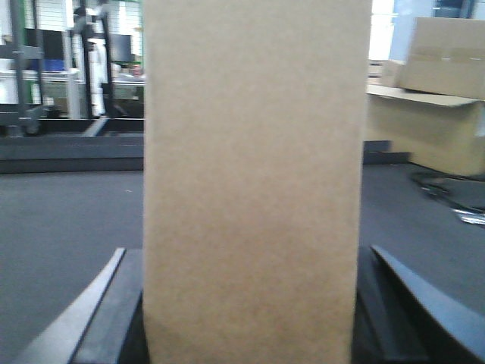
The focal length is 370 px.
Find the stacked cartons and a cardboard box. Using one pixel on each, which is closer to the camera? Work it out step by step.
Stacked cartons: at (447, 61), depth ~ 115.1 cm
Cardboard box: at (258, 167), depth ~ 8.5 cm
Comparison: 8.5 < 115.1
Answer: cardboard box
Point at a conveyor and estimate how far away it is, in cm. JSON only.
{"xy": [69, 213], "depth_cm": 79.9}
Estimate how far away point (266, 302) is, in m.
0.09
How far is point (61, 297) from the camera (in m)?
0.56
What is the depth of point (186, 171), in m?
0.08
